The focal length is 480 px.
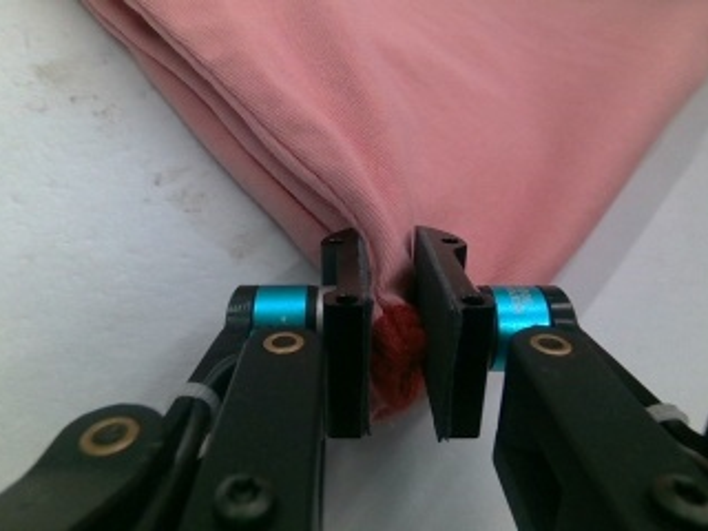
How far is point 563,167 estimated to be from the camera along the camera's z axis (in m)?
0.145

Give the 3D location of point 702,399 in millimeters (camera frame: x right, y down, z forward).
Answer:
(92, 35, 127)

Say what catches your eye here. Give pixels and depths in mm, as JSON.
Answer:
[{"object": "folded pink cloth", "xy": [454, 122], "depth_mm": 143}]

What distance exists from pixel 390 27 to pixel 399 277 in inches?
3.71

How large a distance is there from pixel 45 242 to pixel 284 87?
0.201ft

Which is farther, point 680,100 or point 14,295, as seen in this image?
point 680,100

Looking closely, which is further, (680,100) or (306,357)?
(680,100)

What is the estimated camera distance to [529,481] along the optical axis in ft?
0.231

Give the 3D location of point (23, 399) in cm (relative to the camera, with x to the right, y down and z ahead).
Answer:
(-6.1, 2.5, 8.7)

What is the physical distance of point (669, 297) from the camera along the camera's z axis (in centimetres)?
14.1

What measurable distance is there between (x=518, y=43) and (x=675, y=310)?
104mm

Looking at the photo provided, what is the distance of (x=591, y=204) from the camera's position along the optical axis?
0.457 feet

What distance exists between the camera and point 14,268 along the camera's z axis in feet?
0.320

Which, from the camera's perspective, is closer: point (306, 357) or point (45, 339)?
point (306, 357)

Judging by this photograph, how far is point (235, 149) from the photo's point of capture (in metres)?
0.108

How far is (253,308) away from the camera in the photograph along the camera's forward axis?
7.9 centimetres

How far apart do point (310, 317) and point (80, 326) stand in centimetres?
5.1

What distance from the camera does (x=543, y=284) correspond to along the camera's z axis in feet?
0.392
